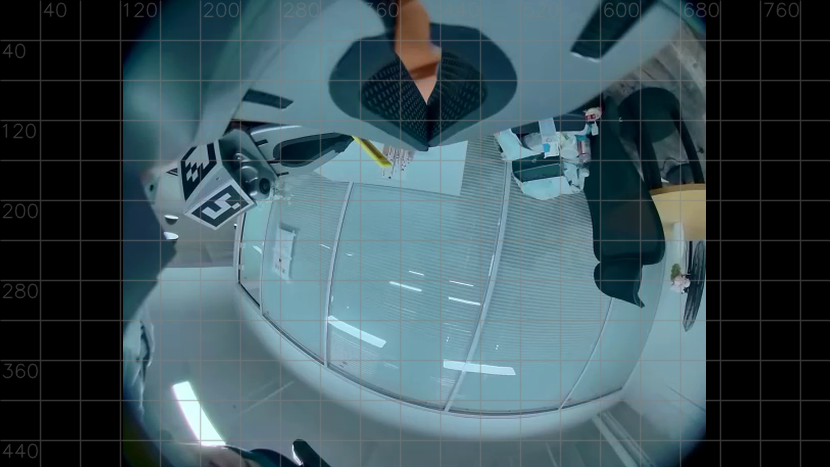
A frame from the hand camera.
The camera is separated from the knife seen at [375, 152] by 0.151 m.
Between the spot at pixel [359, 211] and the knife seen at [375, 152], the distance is 0.986 m.
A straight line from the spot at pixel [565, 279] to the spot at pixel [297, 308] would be 2.161 m long.
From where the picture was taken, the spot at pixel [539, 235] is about 0.791 m away.
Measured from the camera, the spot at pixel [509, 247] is 0.836 m away.
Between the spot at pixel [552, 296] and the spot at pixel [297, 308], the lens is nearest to the spot at pixel [552, 296].
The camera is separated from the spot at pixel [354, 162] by 0.726 m.
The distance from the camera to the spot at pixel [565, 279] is 0.724 m.
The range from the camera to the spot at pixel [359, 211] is 1.069 m.
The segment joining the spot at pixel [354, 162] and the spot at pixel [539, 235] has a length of 1.159 m.
